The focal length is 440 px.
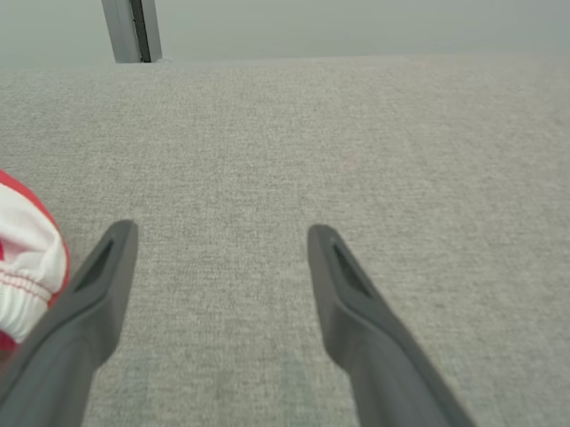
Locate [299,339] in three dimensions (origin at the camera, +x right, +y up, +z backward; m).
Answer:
(0.004, -0.040, -0.141)

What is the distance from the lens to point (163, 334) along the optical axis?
0.453 feet

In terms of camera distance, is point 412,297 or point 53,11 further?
point 53,11

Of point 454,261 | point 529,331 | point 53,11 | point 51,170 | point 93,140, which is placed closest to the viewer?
point 529,331

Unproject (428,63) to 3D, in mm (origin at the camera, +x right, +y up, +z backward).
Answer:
(100, 107, -319)

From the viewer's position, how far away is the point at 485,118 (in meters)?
0.256

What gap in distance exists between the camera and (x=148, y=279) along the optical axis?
0.153 m

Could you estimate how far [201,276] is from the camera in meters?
0.156

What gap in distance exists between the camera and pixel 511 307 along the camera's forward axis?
15.7cm

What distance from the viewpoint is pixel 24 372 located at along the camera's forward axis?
0.062m

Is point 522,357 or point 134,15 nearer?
point 522,357

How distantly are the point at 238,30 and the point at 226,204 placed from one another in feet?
1.580

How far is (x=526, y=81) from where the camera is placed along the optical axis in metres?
0.301

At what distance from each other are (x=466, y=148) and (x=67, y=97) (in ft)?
0.784

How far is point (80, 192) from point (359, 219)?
0.407 ft

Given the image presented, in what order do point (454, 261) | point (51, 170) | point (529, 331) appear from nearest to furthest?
point (529, 331) < point (454, 261) < point (51, 170)

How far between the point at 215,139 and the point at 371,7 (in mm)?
459

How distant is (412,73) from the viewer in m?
0.305

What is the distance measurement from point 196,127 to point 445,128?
13.4cm

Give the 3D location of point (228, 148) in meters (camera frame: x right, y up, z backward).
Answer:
(-0.029, 0.034, -0.219)

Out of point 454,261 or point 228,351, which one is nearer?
point 228,351

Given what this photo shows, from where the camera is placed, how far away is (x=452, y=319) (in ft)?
0.497

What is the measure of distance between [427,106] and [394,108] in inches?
0.77
